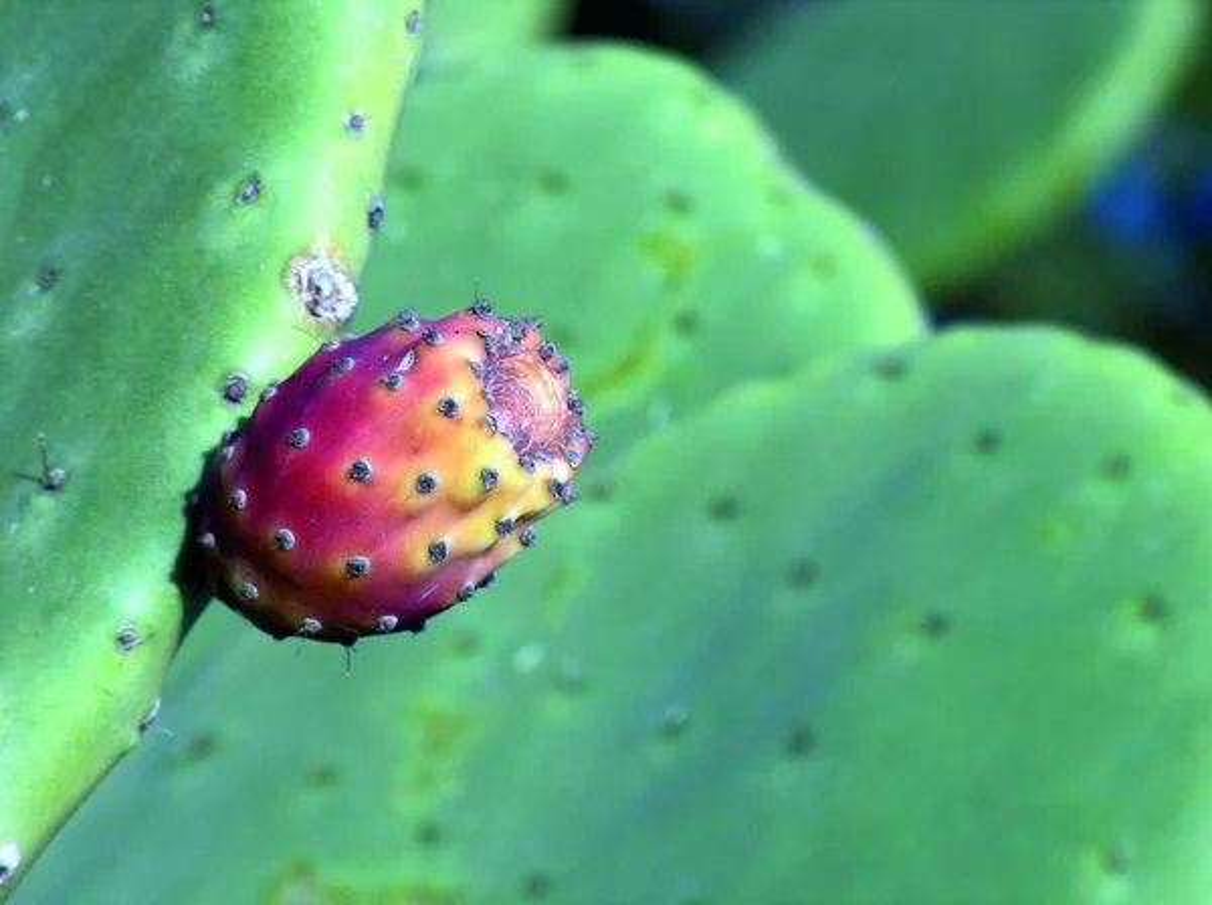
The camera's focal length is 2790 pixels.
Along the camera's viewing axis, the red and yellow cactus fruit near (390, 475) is 459 mm out.
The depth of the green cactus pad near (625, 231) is 735 mm.
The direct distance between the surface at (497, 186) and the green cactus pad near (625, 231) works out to 37 mm.
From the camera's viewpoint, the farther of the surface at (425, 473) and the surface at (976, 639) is the surface at (976, 639).
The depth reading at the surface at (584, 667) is 652 mm.
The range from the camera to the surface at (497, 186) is 744 mm.
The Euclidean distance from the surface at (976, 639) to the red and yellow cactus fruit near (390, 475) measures 196 mm.
